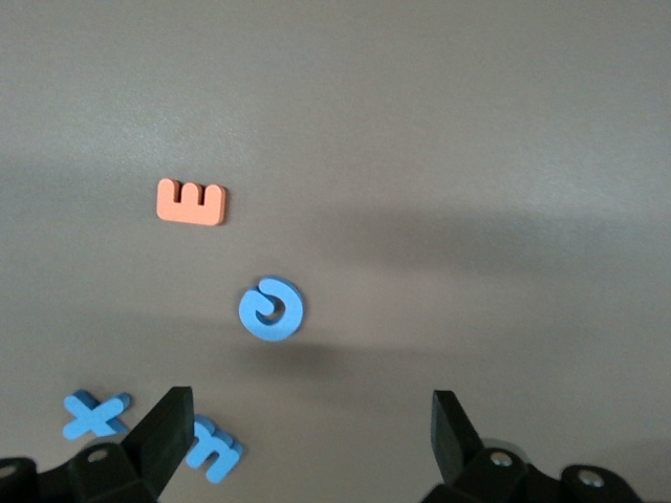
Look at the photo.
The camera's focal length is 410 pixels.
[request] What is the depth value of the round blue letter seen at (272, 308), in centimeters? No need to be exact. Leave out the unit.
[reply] 21
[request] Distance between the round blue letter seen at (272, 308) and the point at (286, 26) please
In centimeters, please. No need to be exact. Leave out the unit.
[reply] 14
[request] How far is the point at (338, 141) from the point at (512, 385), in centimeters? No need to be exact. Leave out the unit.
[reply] 16
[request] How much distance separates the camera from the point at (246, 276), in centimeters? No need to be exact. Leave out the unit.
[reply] 21
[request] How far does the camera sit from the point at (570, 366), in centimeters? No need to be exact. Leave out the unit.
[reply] 22
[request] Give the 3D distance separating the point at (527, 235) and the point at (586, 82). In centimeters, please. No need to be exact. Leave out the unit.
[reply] 8
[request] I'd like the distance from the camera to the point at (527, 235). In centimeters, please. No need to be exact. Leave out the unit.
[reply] 21
